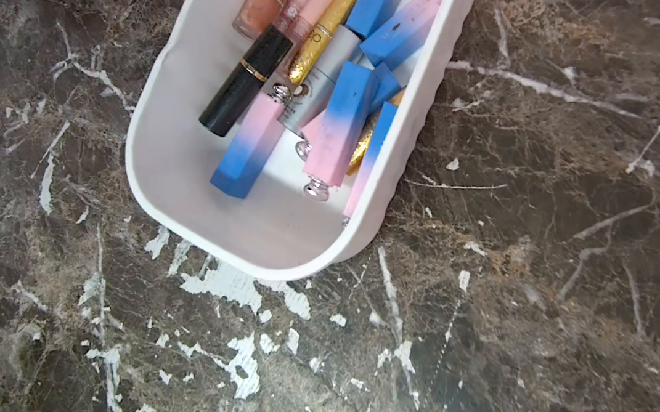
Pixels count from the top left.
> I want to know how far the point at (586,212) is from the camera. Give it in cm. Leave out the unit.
21.8
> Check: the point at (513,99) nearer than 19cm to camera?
No
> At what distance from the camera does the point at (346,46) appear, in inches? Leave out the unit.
10.9
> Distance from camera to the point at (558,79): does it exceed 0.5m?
No
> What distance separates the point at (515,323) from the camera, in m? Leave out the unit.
0.228
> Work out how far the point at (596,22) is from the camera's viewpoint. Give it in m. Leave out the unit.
0.228
